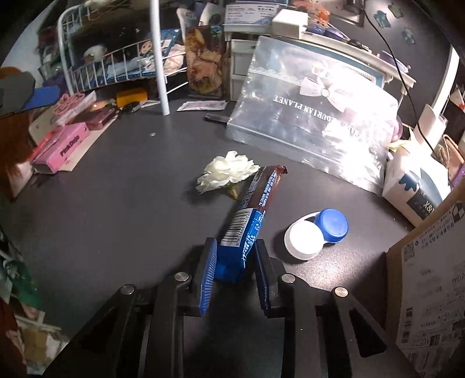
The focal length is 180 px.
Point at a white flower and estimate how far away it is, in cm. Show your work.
Location: (233, 168)
Edge pixels: (197, 182), (248, 160)
Apparent size = √((248 − 197)² + (182 − 160)²) = 56 px
Real size ≈ 4.7 cm
Depth = focal length × real size ÷ apparent size = 180 × 4.7 ÷ 56 = 15.1 cm
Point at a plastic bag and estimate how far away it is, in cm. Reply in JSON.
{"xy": [304, 106], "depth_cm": 19.5}
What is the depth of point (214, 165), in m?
0.143
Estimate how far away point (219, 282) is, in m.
0.116
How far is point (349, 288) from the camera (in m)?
0.108
